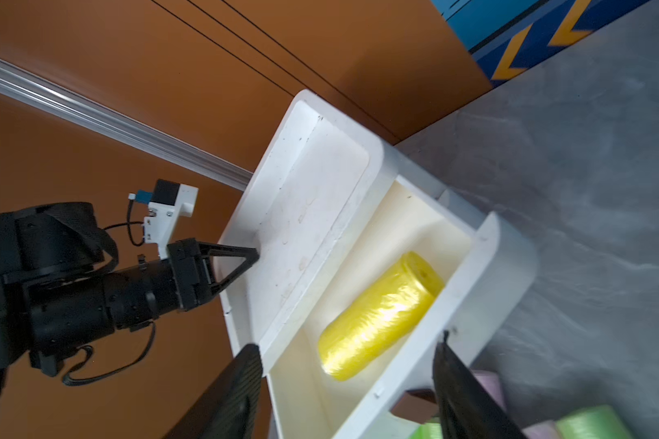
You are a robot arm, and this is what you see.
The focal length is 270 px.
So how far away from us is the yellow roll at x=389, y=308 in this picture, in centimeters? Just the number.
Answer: 23
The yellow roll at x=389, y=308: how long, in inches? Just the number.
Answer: 5
